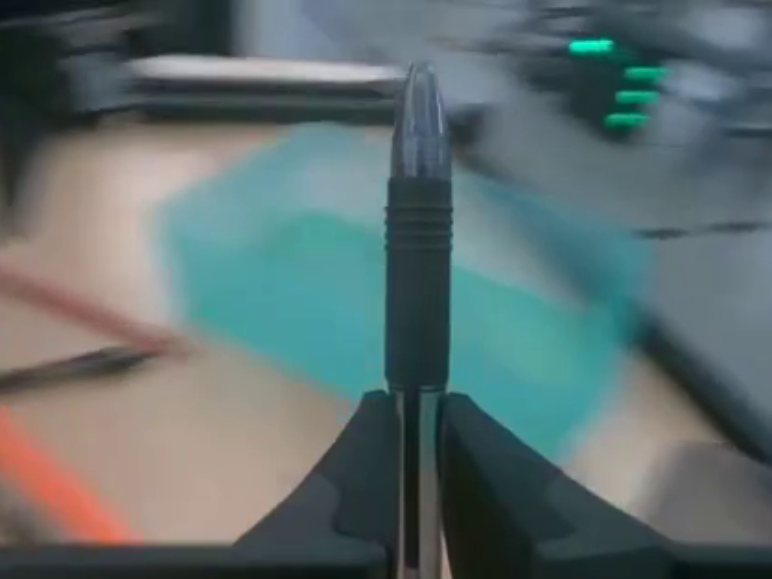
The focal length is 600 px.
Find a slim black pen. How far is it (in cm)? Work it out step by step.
Location: (421, 166)
Opposite edges: (385, 364), (448, 364)
Span in pixels = 448 - 385 = 63 px
Actual span ≈ 1.0 cm
Distance from the camera = focal length × actual span / span in pixels = 600 × 1.0 / 63 = 9.5 cm
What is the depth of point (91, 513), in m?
0.257
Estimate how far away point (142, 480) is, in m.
0.275
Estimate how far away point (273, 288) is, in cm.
39.9
